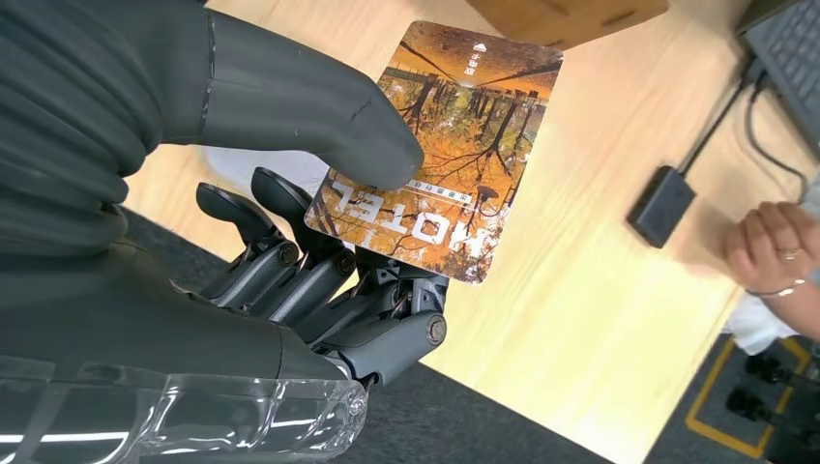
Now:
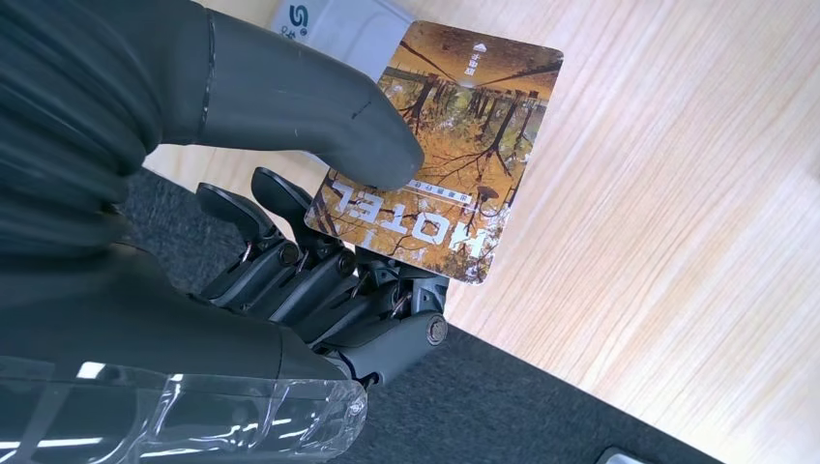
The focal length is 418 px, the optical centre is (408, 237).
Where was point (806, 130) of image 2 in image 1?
[611, 190]
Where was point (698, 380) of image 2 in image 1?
[554, 376]
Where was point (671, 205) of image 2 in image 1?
[527, 240]
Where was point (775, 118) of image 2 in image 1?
[591, 181]
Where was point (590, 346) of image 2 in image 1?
[473, 350]
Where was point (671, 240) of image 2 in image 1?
[529, 266]
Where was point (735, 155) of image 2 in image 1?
[568, 205]
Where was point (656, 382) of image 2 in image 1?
[524, 378]
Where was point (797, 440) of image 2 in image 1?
[624, 420]
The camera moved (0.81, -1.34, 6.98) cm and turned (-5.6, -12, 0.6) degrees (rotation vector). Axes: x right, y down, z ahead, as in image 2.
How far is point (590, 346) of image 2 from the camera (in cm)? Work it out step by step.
Match in image 1: (473, 350)
Lens distortion: small
With the camera's turn undone = (473, 350) rotated by (5.6, 12, -0.6) degrees = (566, 311)
Shift in y = 311 - 346 = -35 px
Pixels from centre = 311 - 237 = 74 px
Depth = (focal length * move down - pixels from centre * move ahead) / shift = (418 * (-1.34) - 74 * 6.98) / (-35) = (-560.12 - 516.52) / (-35) = -1076.64 / (-35) = 30.8 cm
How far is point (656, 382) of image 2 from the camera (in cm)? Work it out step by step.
Match in image 1: (524, 378)
Lens distortion: small
With the camera's turn undone = (524, 378) rotated by (5.6, 12, -0.6) degrees = (622, 342)
Shift in y = 342 - 382 = -40 px
Pixels from centre = 342 - 237 = 105 px
Depth = (focal length * move down - pixels from centre * move ahead) / shift = (418 * (-1.34) - 105 * 6.98) / (-40) = (-560.12 - 732.9) / (-40) = -1293.02 / (-40) = 32.3 cm
